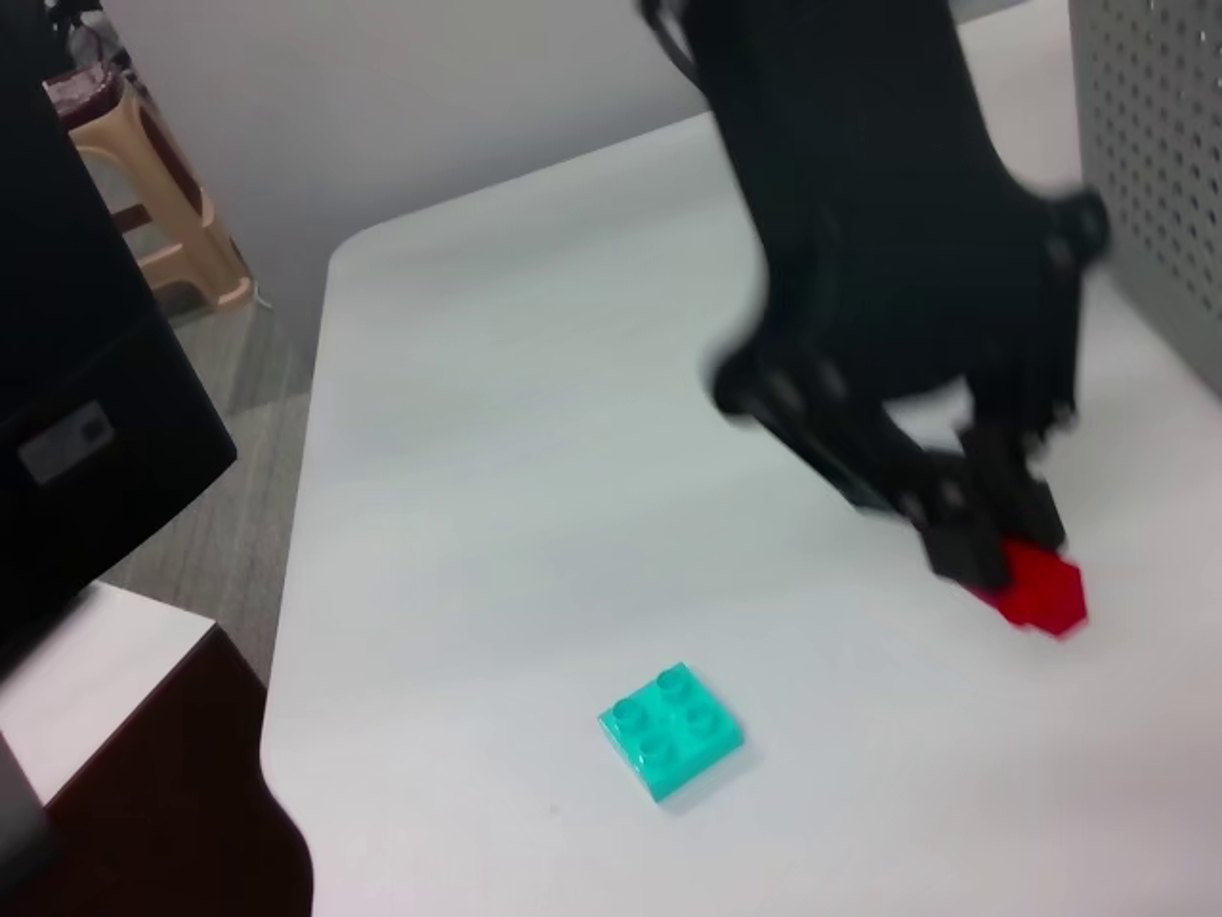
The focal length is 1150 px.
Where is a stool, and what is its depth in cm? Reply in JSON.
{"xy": [107, 123], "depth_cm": 221.7}
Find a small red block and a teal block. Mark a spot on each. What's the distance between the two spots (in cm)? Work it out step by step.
Small red block: pixel (1045, 600), depth ≈ 27.9 cm
Teal block: pixel (673, 730), depth ≈ 33.1 cm
Gap across the image ≈ 9.7 cm
Depth gap = 33.1 - 27.9 = 5.2 cm
Straight-line distance = √(gap across the image² + depth gap²) = √(9.7² + 5.2²) = 11.0 cm
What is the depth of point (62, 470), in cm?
66.2
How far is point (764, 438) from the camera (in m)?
0.43
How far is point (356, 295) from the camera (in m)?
0.61
